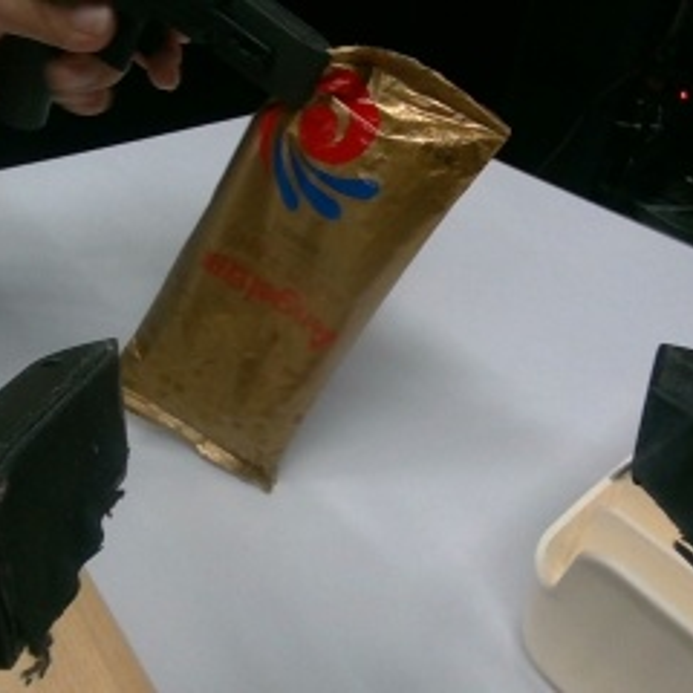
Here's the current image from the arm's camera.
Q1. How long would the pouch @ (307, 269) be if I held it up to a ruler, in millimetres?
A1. 200 millimetres

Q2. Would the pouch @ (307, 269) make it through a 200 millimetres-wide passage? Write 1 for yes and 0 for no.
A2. 1

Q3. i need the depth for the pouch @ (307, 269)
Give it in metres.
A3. 0.259 metres

